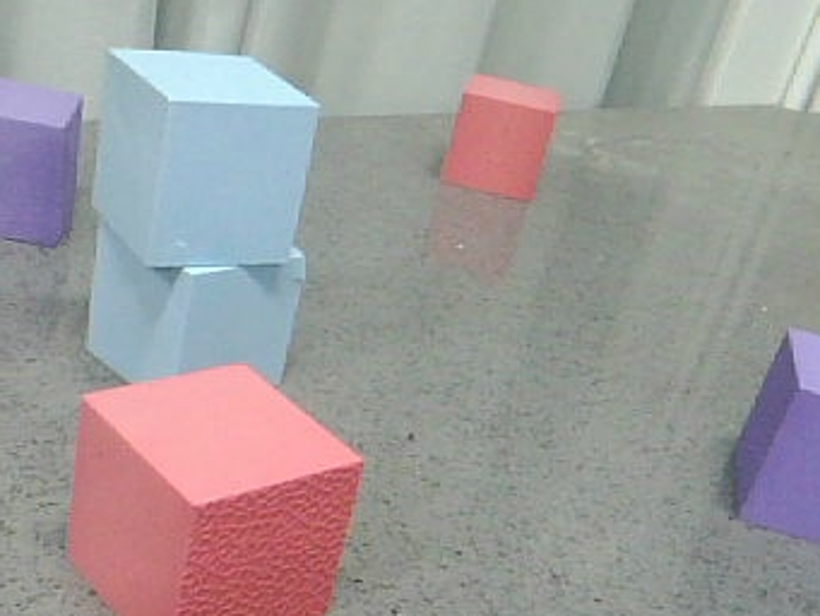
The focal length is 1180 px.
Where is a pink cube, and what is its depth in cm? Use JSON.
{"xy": [210, 511], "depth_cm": 31.1}
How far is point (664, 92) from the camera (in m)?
1.116
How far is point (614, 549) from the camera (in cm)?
43.4
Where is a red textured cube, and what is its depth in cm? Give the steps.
Position in the image: (503, 121)
Endpoints: (486, 190), (517, 81)
Span in pixels = sqrt((517 - 486)^2 + (190 - 81)^2) = 113 px
True span: about 7.0 cm
Distance = focal length * true span / span in pixels = 1180 * 7.0 / 113 = 73.1 cm
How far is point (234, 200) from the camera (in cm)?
42.7
